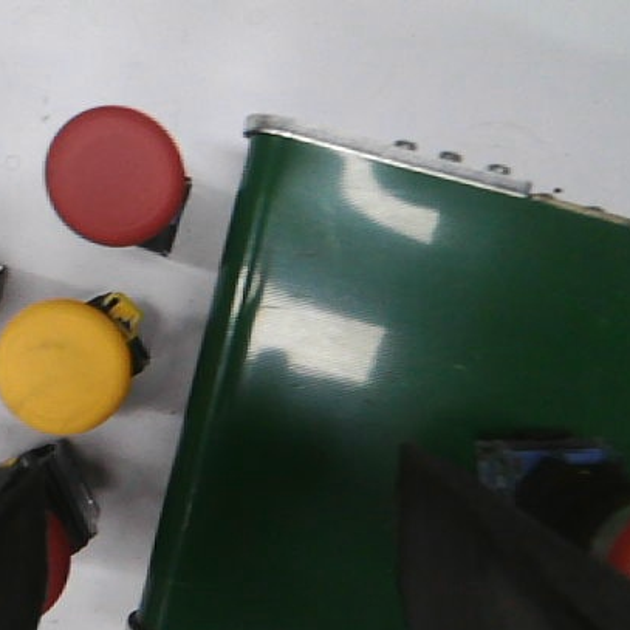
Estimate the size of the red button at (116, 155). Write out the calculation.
Real size ≈ 3.7 cm
Edges: (116, 107), (116, 245)
Size in the image = 245 − 107 = 138 px
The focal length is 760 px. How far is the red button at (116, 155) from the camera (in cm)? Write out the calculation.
Distance = focal length × real size / size in the image = 760 × 3.7 / 138 = 20.4 cm
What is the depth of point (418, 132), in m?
0.282
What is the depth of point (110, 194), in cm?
20.6
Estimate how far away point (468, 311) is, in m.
0.218
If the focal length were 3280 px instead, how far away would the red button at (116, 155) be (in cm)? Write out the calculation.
Distance = focal length × real size / size in the image = 3280 × 3.7 / 138 = 87.9 cm
